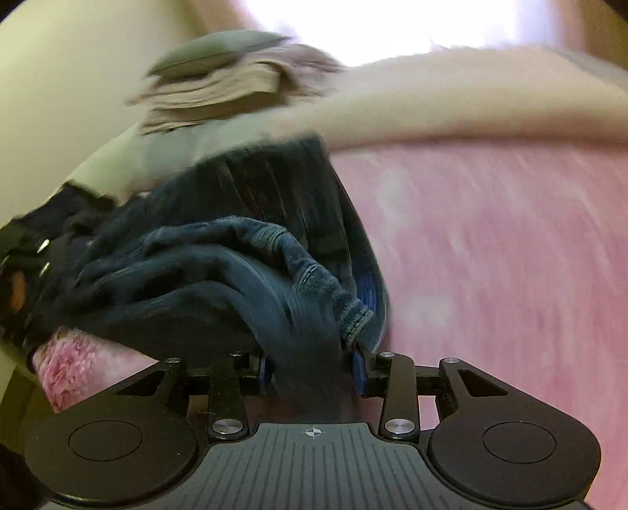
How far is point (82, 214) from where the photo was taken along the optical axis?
74.3cm

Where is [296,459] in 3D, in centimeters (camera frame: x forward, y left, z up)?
(4.6, 0.2, -3.6)

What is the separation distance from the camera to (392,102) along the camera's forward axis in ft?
1.607

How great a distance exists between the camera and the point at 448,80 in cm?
43.2

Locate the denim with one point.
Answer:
[220,283]

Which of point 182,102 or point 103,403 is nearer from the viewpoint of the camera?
point 103,403

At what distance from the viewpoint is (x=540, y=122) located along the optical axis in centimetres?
34.7

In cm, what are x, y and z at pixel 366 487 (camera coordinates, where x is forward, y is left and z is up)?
(3.8, -1.0, -3.7)

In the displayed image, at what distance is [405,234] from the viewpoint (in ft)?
1.089

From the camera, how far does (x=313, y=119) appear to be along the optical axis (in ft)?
1.890

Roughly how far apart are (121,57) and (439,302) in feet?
4.890

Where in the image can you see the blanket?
[510,243]

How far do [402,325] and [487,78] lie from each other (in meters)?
0.505

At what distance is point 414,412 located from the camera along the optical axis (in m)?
0.060

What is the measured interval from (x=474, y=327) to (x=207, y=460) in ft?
0.801

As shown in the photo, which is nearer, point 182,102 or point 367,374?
point 367,374

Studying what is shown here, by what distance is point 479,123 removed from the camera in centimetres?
41.4

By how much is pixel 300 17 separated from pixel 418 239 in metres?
1.329

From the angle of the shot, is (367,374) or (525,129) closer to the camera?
(367,374)
